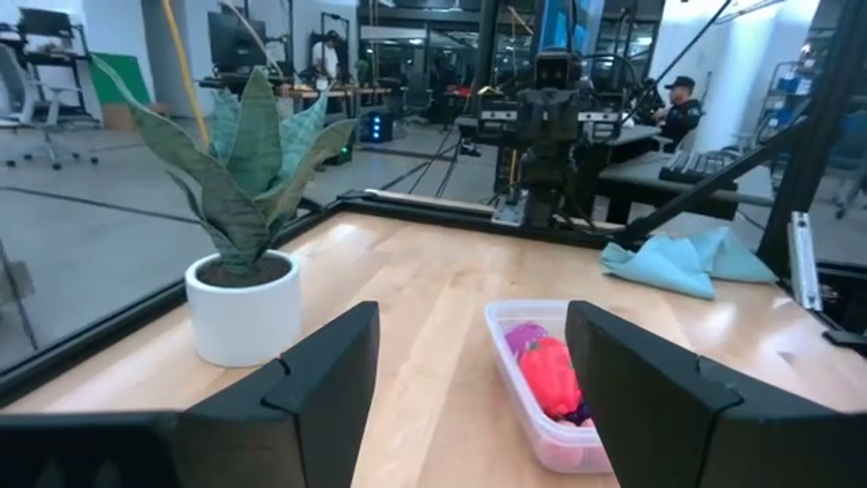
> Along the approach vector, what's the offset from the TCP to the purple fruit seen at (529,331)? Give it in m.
About 0.24 metres.
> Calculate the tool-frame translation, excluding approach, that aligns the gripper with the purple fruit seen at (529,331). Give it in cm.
Shift 7 centimetres to the right and 14 centimetres down.
